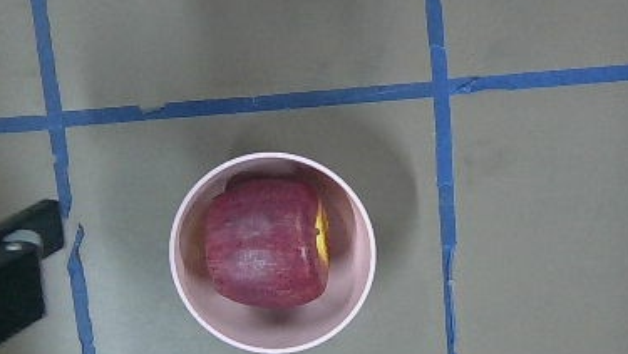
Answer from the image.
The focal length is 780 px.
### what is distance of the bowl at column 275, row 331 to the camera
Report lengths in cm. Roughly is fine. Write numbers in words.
forty-seven centimetres

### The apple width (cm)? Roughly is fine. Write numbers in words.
seven centimetres

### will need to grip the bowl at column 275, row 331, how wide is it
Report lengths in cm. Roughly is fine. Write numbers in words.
twelve centimetres

